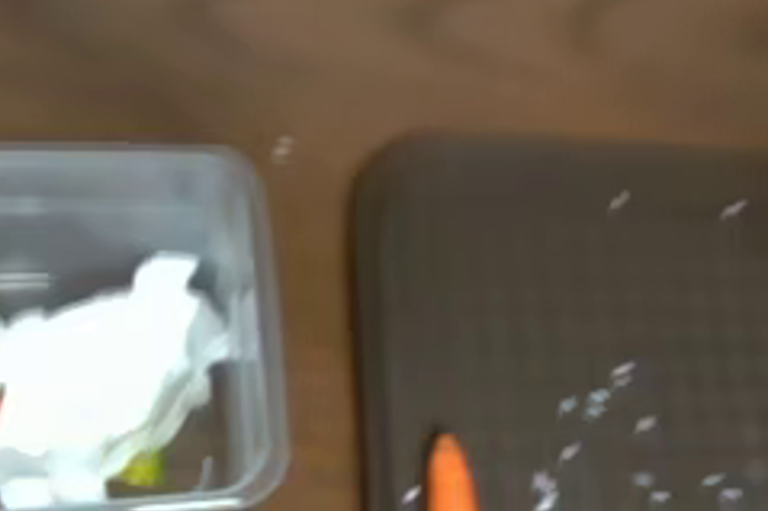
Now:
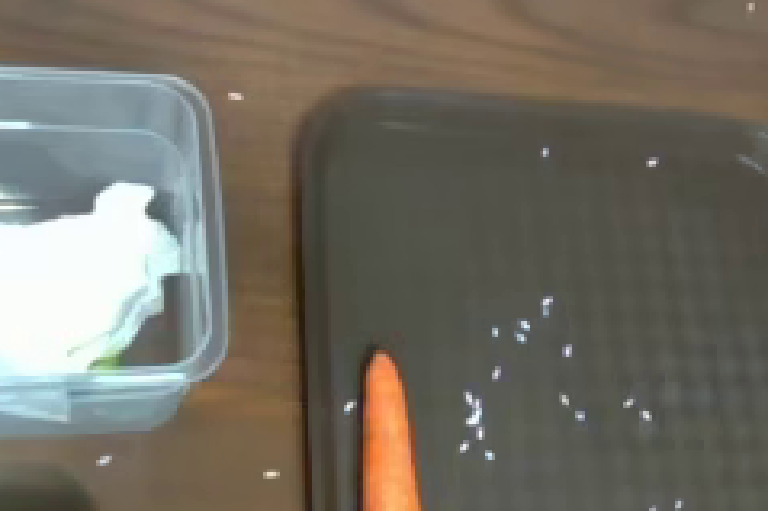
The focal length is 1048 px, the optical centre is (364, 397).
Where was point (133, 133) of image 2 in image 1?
[175, 208]
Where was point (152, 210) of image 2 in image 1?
[195, 282]
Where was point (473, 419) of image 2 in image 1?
[545, 504]
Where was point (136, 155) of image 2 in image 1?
[178, 225]
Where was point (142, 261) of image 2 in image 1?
[186, 345]
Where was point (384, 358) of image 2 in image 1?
[448, 441]
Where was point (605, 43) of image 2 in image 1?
[681, 76]
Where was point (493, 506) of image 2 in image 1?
out of view
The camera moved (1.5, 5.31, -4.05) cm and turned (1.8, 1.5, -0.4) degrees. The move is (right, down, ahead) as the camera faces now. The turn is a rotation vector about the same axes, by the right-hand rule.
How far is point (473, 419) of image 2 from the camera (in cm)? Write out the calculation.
Same point in image 1: (545, 504)
Lens distortion: small
Corrected for the turn = (545, 504) rotated by (-1.8, -1.5, 0.4) degrees = (517, 538)
Parallax in y = 538 - 419 = 119 px
Pixels from centre = 538 - 397 = 141 px
Depth = (focal length * move down - pixels from centre * move ahead) / parallax = (1048 * 5.31 - 141 * (-4.05)) / 119 = (5564.88 - (-571.05)) / 119 = 6135.93 / 119 = 51.6 cm
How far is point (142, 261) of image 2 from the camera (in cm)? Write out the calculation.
Same point in image 1: (186, 345)
Lens distortion: small
Corrected for the turn = (186, 345) rotated by (-1.8, -1.5, 0.4) degrees = (158, 376)
Parallax in y = 376 - 261 = 115 px
Pixels from centre = 376 - 397 = -21 px
Depth = (focal length * move down - pixels from centre * move ahead) / parallax = (1048 * 5.31 - (-21) * (-4.05)) / 115 = (5564.88 - 85.05) / 115 = 5479.83 / 115 = 47.7 cm
